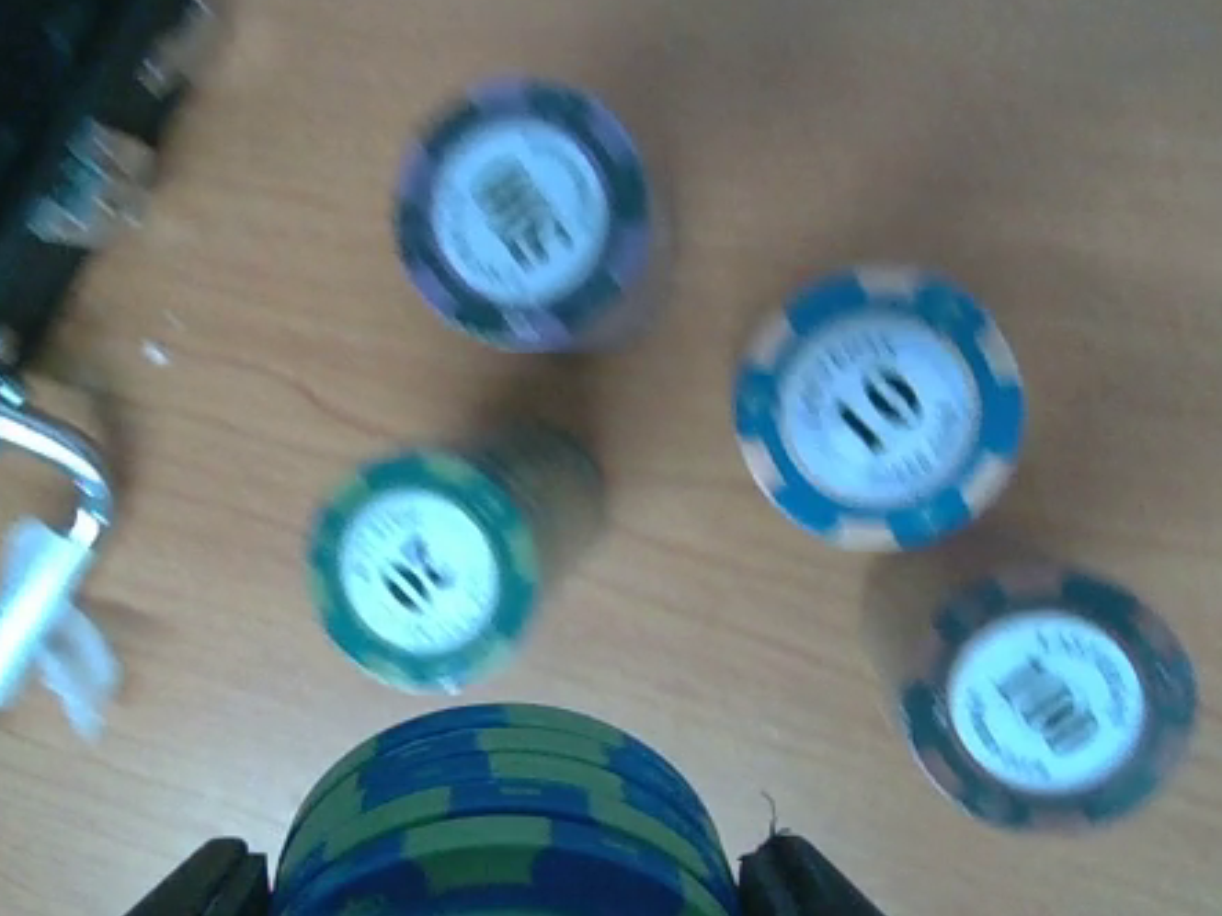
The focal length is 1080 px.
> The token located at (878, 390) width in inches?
roughly 1.5 in
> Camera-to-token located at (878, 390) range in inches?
roughly 6.1 in
